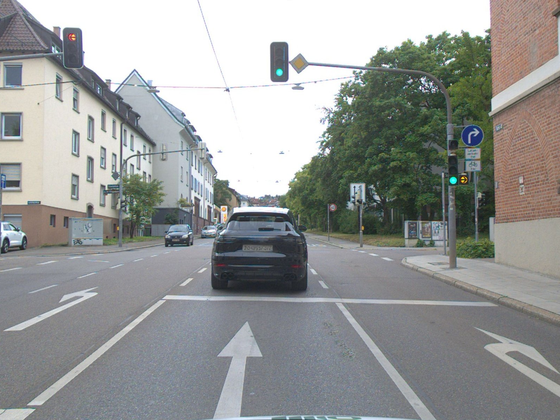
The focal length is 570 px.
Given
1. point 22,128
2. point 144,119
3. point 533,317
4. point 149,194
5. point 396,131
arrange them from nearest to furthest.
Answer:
1. point 533,317
2. point 22,128
3. point 396,131
4. point 149,194
5. point 144,119

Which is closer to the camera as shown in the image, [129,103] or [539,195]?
[539,195]

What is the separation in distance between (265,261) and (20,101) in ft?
93.7

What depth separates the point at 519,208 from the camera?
49.2 ft

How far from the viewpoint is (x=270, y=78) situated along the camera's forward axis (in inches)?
622

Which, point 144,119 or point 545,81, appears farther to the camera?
point 144,119

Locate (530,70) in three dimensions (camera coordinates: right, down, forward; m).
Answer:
(6.36, -3.37, 14.28)

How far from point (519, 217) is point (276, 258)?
7846mm

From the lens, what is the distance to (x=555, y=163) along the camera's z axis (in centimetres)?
1305

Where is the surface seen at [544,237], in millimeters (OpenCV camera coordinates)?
(6386, 636, 13549)

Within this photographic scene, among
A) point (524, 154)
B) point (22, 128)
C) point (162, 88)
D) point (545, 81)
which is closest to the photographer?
point (545, 81)

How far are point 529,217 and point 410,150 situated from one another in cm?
2435

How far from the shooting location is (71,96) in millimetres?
38424

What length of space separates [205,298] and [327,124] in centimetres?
4216

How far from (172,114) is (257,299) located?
57.3 m

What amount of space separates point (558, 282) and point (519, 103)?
4963 mm

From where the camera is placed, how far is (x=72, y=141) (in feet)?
127

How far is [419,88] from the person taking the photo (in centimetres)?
4658

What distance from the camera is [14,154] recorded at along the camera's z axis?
33.7m

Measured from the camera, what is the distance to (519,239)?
1489 cm

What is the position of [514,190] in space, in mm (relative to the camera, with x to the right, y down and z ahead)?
(6367, -503, 15256)

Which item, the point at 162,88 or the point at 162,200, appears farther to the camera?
the point at 162,200

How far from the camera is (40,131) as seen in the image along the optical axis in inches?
1330
